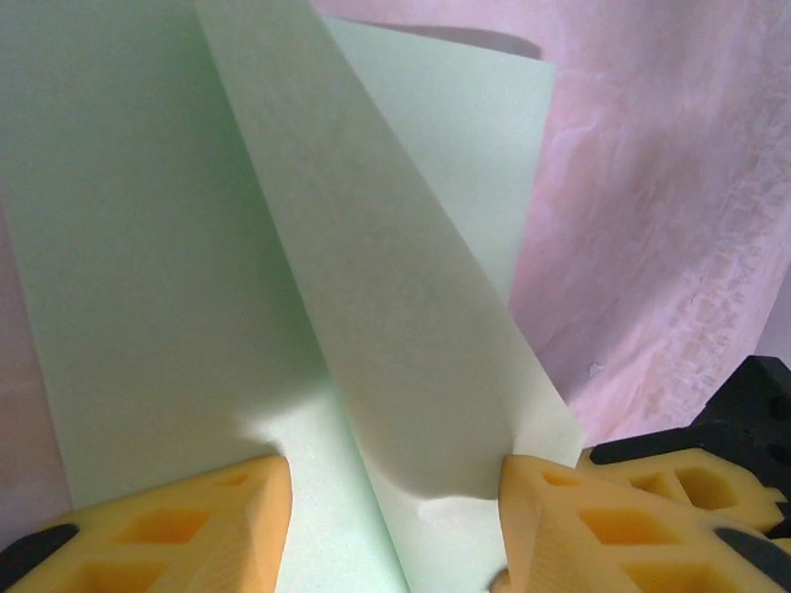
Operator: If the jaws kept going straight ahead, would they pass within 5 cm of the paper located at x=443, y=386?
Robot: Yes.
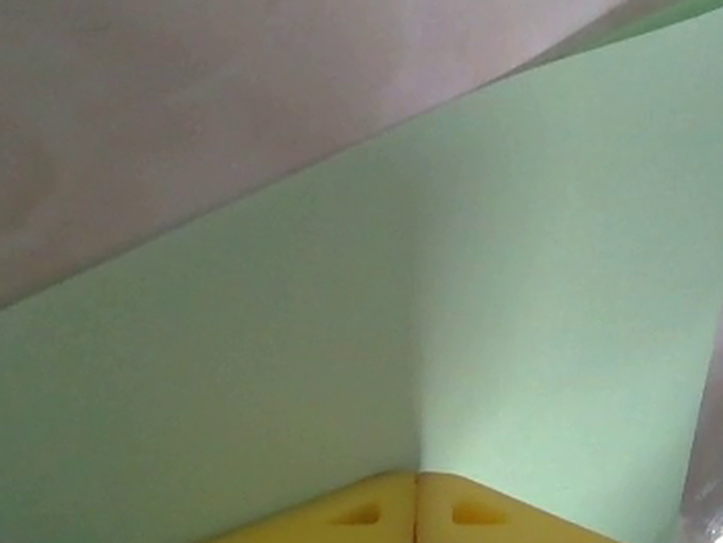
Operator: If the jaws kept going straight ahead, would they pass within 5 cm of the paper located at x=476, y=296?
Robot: Yes.
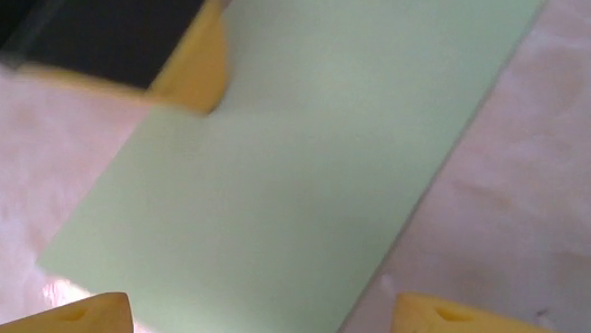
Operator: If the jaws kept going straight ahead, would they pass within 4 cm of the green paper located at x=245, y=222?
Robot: Yes.
